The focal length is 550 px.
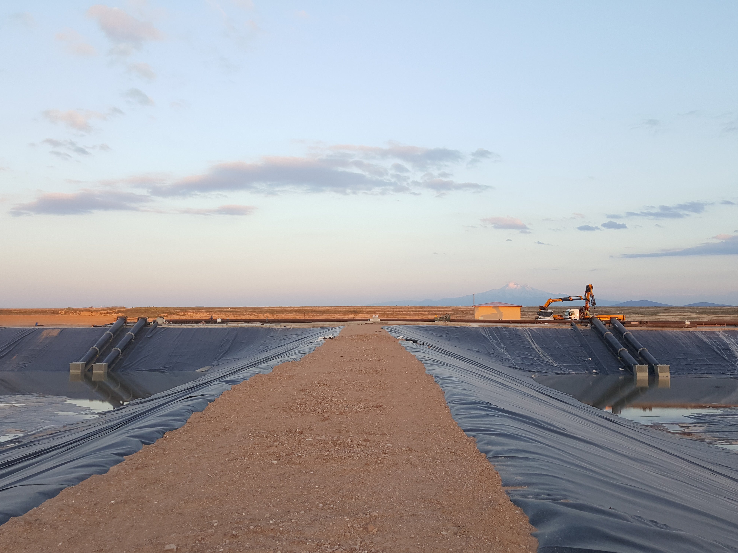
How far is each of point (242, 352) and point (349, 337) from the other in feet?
22.2

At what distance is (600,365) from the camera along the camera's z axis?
26551 mm

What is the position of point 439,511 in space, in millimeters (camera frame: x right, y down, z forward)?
(608, 2017, 4739)

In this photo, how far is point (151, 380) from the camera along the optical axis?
947 inches

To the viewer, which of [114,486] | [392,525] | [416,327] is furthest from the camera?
[416,327]

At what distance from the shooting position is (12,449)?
35.1 ft

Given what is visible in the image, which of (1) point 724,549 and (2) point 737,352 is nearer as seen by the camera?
(1) point 724,549

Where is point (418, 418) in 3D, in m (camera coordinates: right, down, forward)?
(0.75, 2.17, 8.43)

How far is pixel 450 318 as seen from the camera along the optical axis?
141 feet

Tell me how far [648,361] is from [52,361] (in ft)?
94.5

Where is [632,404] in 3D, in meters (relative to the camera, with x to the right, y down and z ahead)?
(9.36, 4.55, 19.49)

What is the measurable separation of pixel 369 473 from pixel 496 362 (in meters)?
19.0

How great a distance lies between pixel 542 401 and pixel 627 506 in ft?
25.8

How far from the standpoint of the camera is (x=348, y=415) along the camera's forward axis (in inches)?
338

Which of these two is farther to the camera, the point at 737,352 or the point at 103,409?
the point at 737,352

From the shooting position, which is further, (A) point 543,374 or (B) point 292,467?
(A) point 543,374

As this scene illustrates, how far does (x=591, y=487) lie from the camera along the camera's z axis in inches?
212

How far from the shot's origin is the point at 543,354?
27.2m

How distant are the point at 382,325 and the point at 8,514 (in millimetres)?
27533

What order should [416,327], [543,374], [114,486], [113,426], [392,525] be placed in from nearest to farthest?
[392,525] < [114,486] < [113,426] < [543,374] < [416,327]

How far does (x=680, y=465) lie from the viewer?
9.09 m

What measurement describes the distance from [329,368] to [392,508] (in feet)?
29.8

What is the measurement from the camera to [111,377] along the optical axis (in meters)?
25.3
